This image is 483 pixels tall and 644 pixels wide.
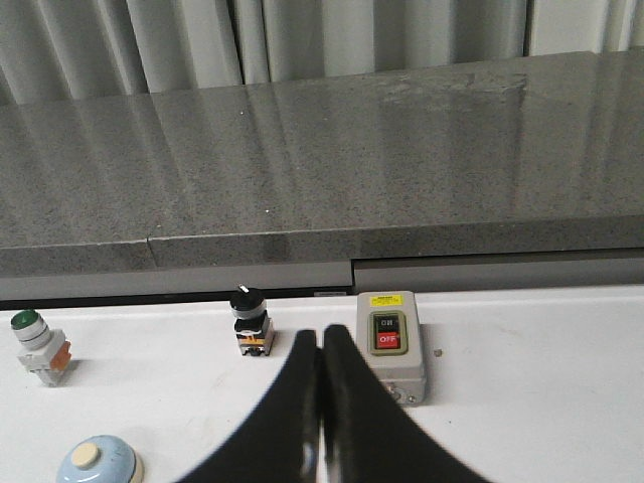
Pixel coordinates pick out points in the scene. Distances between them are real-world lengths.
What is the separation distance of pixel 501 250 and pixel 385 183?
0.516ft

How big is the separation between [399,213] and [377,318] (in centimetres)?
12.7

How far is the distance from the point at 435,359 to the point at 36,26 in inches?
43.75

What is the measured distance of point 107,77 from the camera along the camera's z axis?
3.700ft

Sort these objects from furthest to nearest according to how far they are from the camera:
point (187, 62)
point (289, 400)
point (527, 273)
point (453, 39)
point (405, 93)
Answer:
point (187, 62) → point (453, 39) → point (405, 93) → point (527, 273) → point (289, 400)

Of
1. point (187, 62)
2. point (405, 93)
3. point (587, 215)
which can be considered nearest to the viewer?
point (587, 215)

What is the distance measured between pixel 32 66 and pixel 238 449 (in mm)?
1304

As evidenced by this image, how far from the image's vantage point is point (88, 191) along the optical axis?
67.9 cm

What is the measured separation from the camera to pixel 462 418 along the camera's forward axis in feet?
1.386

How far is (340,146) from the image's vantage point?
714 mm

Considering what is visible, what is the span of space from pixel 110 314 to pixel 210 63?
649 millimetres

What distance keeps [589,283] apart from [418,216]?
0.202 meters

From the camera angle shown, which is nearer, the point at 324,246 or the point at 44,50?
the point at 324,246

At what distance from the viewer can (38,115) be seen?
1.036m

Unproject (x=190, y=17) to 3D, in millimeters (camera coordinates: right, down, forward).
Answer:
(-260, -431, 1015)

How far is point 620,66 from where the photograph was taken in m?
0.869

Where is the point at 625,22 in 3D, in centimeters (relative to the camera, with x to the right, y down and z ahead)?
(57.4, -38.8, 93.4)

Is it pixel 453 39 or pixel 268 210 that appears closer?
pixel 268 210

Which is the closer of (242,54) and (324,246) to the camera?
(324,246)

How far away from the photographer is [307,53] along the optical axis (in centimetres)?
106.7

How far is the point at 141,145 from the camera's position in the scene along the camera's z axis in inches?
32.18

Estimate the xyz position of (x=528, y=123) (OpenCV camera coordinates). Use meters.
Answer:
(0.296, -0.150, 0.703)

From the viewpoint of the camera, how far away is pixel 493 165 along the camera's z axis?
0.603 m
